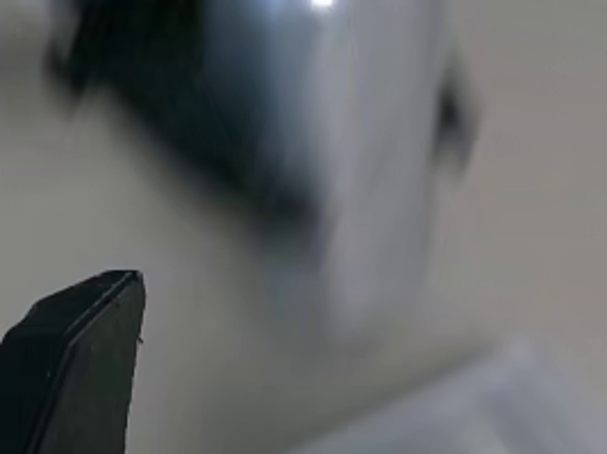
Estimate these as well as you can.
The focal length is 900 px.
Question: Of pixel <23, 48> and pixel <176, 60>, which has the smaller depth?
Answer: pixel <176, 60>

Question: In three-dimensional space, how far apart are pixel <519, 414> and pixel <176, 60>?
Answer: About 17.9 cm.

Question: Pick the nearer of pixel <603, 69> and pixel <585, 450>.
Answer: Going with pixel <585, 450>.

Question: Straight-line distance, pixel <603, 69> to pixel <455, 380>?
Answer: ~23.4 cm

